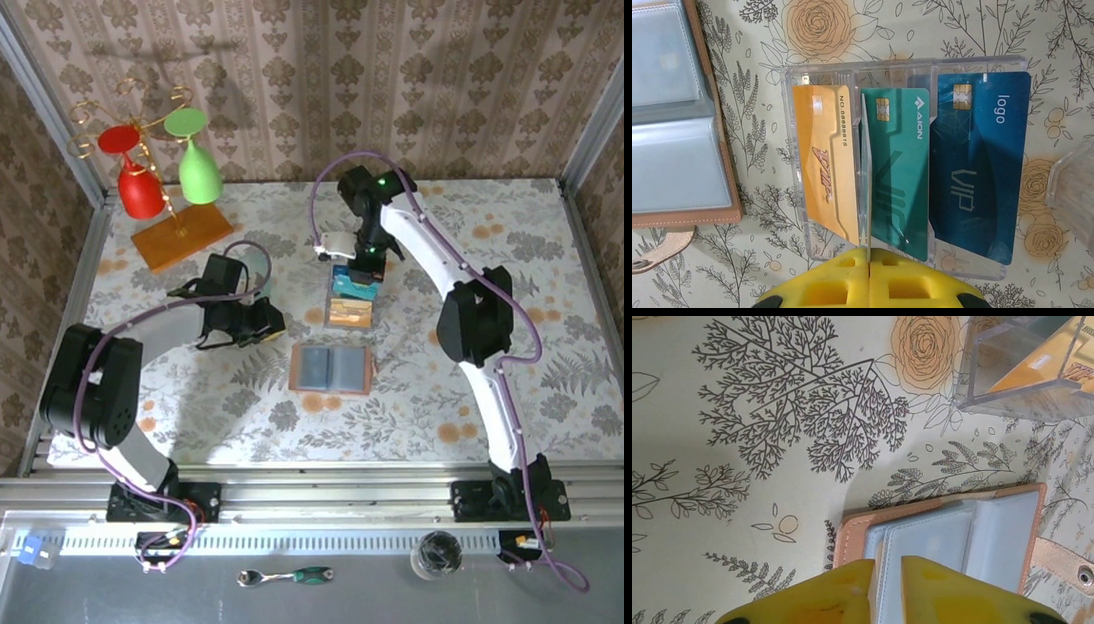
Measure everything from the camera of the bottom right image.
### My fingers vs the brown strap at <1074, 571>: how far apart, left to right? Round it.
It comes to 0.12 m to the right.

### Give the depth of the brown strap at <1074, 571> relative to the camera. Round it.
Around 0.23 m.

